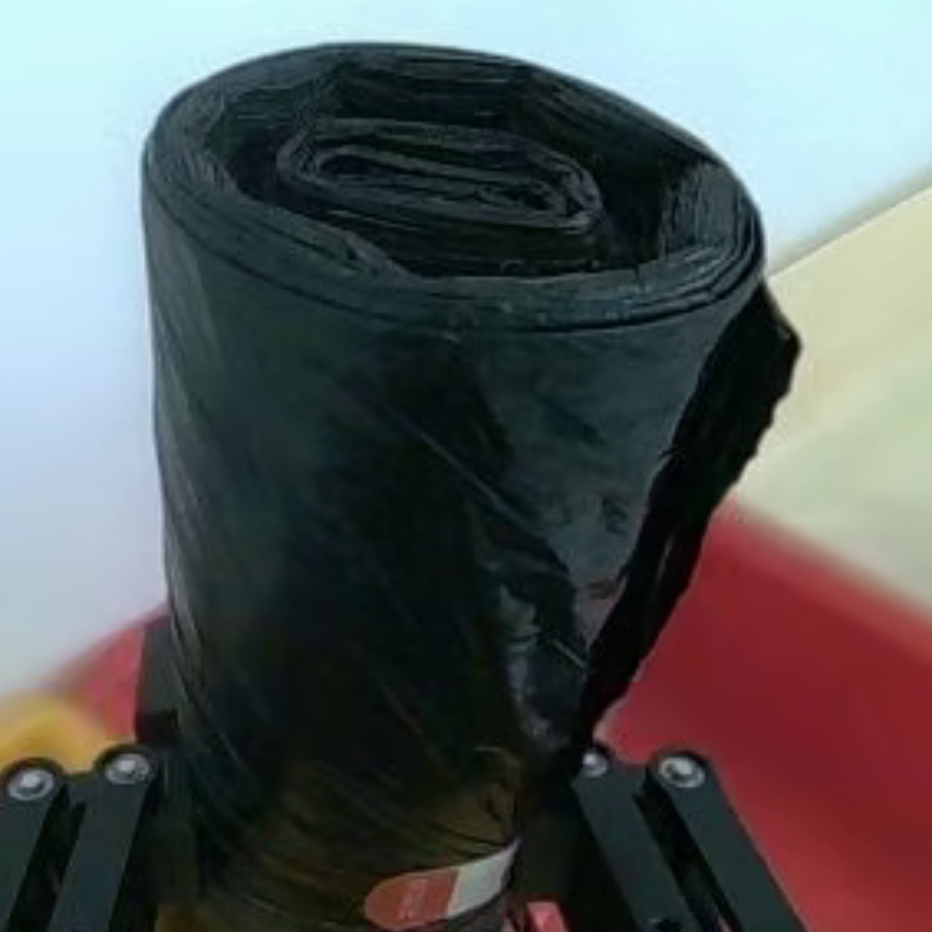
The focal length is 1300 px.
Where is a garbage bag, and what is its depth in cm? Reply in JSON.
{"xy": [416, 670], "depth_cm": 12.0}
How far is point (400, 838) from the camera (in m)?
0.140
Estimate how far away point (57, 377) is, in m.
0.281
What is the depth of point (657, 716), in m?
0.403
